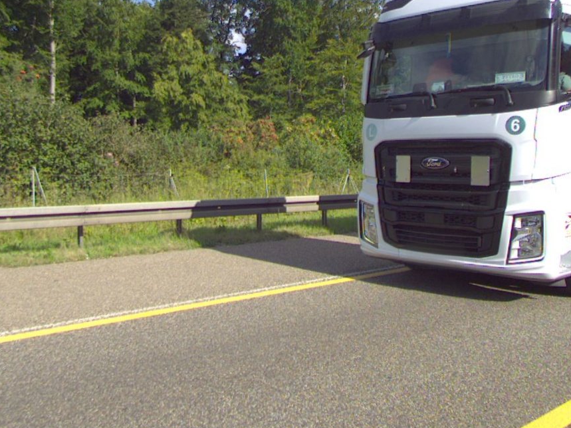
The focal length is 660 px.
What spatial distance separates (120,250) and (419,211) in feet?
15.1

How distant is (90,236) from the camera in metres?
11.9

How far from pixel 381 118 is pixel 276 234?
16.0 ft

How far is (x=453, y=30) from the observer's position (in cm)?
797

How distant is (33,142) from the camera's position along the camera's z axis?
17.1m

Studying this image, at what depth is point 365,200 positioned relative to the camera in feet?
28.6

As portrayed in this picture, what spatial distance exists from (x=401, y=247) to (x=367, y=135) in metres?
1.40

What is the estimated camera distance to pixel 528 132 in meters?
7.05

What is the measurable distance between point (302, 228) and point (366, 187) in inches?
197

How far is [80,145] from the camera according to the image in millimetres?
17321

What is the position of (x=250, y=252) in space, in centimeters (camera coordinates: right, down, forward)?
(-57, 57, 1035)

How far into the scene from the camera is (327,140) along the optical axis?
3023 centimetres

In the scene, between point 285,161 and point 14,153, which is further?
point 285,161

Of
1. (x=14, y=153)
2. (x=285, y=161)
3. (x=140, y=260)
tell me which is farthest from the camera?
(x=285, y=161)

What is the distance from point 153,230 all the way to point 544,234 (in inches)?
307

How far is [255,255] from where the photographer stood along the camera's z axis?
10016 millimetres

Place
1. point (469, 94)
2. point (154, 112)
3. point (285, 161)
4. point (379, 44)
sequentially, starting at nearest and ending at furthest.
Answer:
point (469, 94)
point (379, 44)
point (285, 161)
point (154, 112)

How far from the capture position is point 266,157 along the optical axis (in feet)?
82.4

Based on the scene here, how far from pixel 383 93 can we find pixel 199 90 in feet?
102

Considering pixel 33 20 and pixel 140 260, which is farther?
pixel 33 20

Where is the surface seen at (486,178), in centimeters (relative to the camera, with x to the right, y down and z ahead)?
(212, -38, 733)

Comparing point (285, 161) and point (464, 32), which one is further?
point (285, 161)

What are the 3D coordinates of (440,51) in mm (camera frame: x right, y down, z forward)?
(2111, -2162, 9219)
